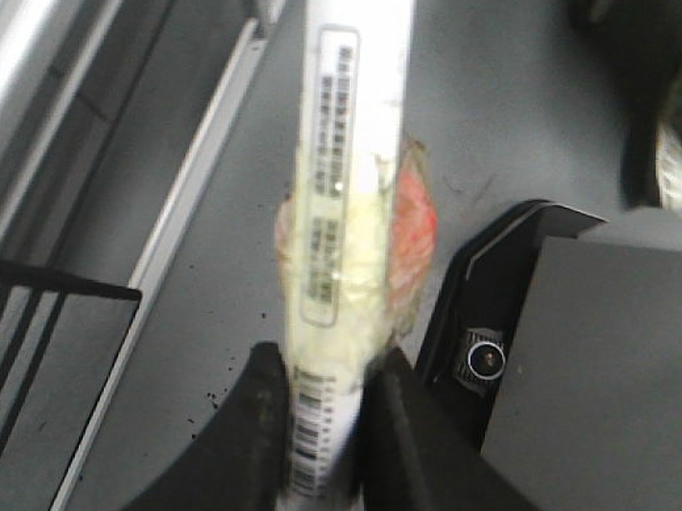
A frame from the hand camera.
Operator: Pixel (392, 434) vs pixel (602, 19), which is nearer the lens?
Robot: Pixel (392, 434)
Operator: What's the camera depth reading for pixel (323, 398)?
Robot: 107 millimeters
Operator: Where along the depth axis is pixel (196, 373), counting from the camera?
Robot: 1021 millimeters
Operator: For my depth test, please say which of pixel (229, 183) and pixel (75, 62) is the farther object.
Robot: Pixel (229, 183)
